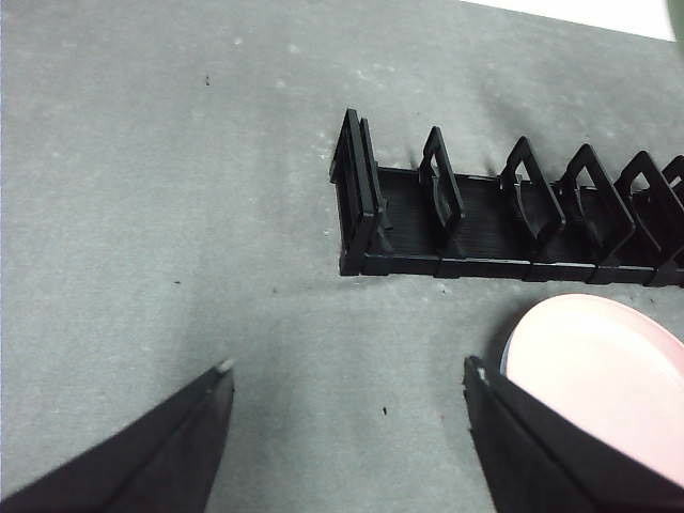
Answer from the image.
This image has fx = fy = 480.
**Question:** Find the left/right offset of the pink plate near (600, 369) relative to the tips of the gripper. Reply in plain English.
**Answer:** The left/right gap between the gripper fingers and the pink plate near (600, 369) measures 20.2 cm right.

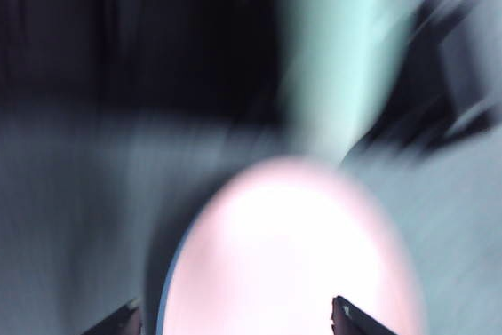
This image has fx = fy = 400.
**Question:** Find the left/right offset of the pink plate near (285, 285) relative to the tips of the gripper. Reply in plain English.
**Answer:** The left/right gap between the gripper fingers and the pink plate near (285, 285) measures 3.1 cm right.

